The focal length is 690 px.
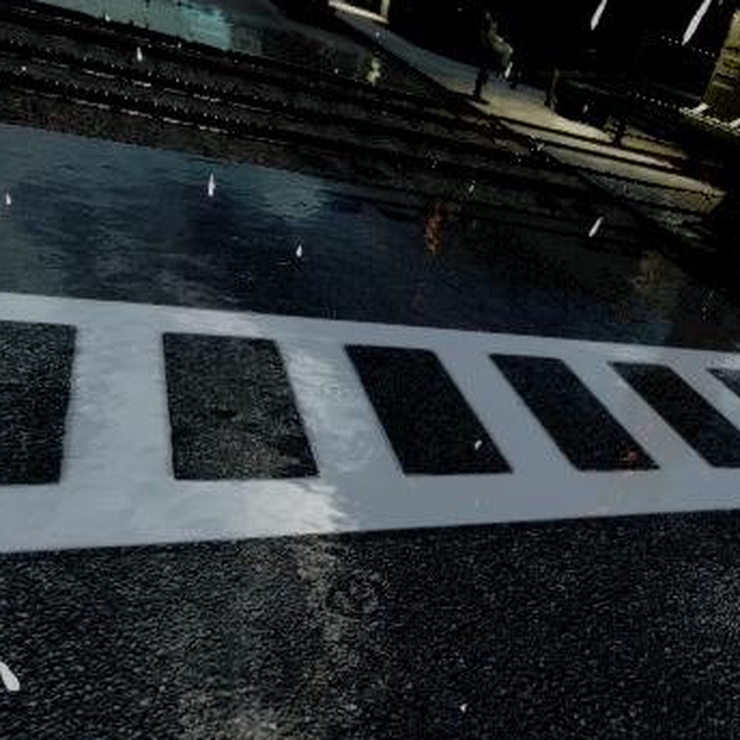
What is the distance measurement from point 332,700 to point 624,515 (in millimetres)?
2607

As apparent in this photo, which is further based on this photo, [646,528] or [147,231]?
[147,231]

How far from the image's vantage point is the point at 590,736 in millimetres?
2978

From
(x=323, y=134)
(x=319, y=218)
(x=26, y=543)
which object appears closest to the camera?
(x=26, y=543)

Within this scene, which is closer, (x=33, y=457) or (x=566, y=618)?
(x=566, y=618)

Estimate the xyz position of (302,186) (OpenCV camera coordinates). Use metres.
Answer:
(-0.83, -2.46, 10.19)

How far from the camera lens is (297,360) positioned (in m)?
5.77

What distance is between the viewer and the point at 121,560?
3.60 m

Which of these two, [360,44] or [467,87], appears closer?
[467,87]

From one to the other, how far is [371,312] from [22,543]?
3.94 meters

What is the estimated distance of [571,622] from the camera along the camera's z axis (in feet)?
11.9

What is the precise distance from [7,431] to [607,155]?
16826mm

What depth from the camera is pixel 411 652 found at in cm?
330

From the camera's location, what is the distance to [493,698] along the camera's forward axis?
312cm

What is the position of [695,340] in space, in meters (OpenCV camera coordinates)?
(4.07, -0.37, 8.15)

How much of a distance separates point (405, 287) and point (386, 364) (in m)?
1.90

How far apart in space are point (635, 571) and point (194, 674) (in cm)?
268

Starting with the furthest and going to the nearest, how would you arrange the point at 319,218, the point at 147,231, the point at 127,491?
the point at 319,218
the point at 147,231
the point at 127,491

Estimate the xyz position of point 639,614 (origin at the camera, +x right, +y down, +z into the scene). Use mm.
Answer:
(1607, 1454, 3758)

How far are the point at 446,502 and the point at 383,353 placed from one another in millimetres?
2028

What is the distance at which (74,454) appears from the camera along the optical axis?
4275 millimetres

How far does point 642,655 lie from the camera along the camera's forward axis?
3476mm

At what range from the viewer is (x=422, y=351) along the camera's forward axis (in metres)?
6.35
